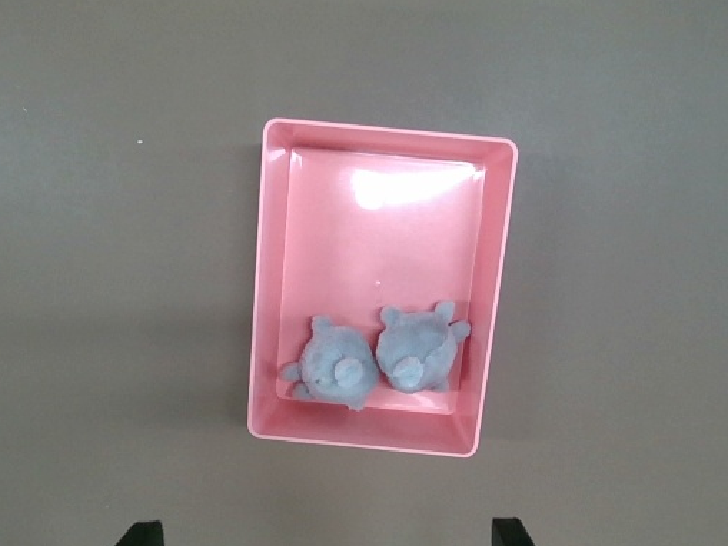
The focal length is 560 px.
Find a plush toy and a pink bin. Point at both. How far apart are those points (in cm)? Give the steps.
Plush toy: pixel (416, 343), depth ~ 58.9 cm
Pink bin: pixel (379, 217), depth ~ 62.8 cm
Difference in the image plane ~ 14.7 cm
Depth difference = 62.8 - 58.9 = 3.9 cm
Total distance = sqrt(difference in the image plane**2 + depth difference**2) = sqrt(14.7**2 + 3.9**2) = 15.2 cm
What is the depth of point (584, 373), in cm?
65.5
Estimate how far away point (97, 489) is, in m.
0.708
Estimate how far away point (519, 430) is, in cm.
67.2
